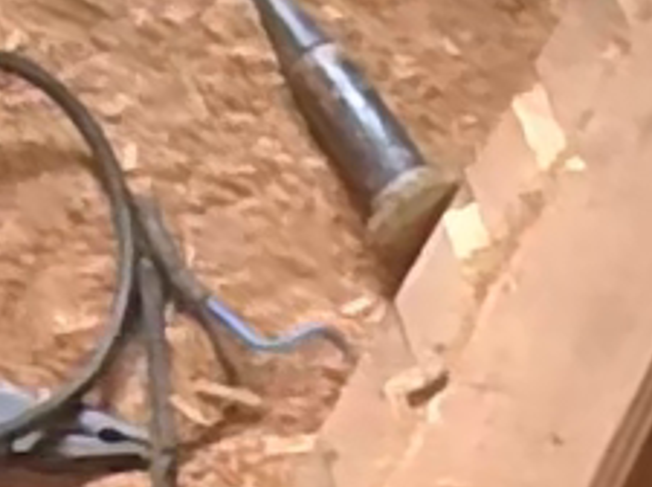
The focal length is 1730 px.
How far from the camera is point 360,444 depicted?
695 millimetres

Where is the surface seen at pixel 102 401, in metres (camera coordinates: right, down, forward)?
(-0.094, 0.066, 0.732)

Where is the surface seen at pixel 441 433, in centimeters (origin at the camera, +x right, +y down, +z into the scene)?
(4.6, 7.6, 69.3)

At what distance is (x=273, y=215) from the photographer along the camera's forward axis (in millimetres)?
780

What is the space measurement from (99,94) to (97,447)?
7.13 inches

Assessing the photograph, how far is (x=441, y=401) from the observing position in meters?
0.700

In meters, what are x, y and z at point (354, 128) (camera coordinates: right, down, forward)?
(0.013, -0.051, 0.774)

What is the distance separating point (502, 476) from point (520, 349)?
5.6 centimetres

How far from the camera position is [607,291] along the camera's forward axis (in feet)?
2.342

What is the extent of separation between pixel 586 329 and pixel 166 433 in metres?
0.179

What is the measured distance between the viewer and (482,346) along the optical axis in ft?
2.326

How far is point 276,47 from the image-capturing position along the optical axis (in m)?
0.810

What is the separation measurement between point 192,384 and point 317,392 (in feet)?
0.177

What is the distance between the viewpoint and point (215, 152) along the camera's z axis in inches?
31.26

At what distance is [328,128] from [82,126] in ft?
0.369

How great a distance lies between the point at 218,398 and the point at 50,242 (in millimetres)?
105

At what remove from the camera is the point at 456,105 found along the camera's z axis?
0.839m

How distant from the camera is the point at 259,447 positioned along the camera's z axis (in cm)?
73.0
